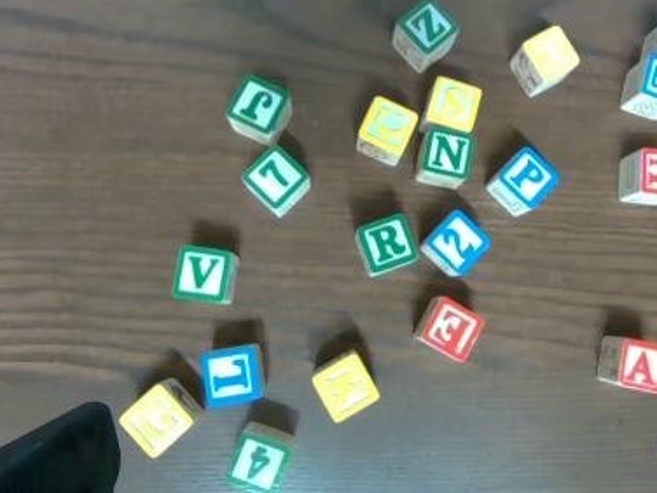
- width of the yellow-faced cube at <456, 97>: 31 millimeters.
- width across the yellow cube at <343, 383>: 30 millimeters.
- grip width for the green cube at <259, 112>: 33 millimeters.
